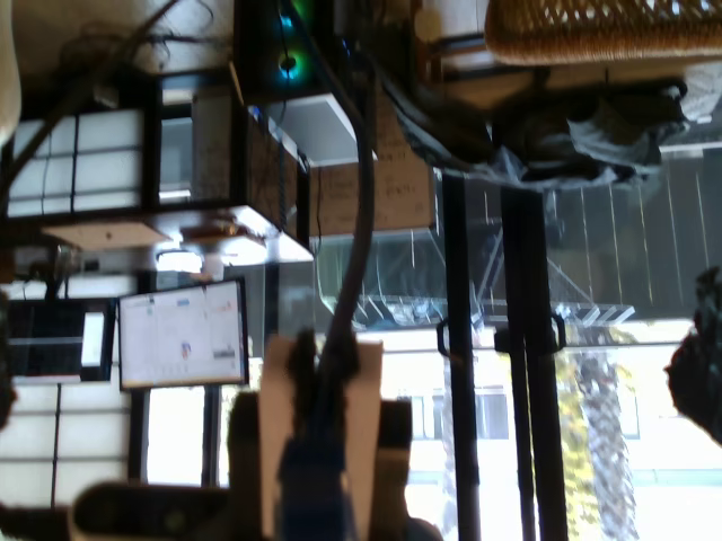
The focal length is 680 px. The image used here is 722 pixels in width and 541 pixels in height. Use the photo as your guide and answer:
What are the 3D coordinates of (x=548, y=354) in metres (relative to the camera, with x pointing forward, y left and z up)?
(2.299, -0.636, -0.265)

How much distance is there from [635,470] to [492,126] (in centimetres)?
204.4

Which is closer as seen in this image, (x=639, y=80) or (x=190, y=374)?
(x=639, y=80)

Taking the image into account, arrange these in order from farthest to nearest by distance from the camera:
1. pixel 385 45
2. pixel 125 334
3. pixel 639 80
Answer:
pixel 125 334 > pixel 385 45 > pixel 639 80

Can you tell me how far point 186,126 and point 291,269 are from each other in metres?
0.710

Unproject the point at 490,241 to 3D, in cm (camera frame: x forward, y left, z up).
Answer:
(316.6, -60.9, 15.4)

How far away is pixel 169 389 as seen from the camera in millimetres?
2216

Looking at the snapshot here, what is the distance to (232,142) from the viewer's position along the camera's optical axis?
176.7cm

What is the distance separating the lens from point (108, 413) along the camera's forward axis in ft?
8.977

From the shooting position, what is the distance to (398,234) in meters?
2.530

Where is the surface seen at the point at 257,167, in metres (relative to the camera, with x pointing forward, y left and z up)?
(1.896, 0.277, 0.298)

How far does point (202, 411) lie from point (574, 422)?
70.16 inches

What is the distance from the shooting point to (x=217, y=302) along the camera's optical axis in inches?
84.14

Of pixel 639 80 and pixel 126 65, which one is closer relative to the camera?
pixel 639 80

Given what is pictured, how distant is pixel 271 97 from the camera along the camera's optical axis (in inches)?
67.97

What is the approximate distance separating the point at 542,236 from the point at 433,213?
380mm

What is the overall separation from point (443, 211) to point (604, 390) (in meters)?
1.403

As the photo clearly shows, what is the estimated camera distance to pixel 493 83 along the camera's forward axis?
1932 millimetres

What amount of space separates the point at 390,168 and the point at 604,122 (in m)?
0.883

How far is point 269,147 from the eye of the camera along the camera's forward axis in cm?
200.3

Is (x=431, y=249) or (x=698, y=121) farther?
(x=431, y=249)

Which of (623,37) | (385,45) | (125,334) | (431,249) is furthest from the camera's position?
(431,249)

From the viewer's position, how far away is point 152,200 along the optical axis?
2560mm
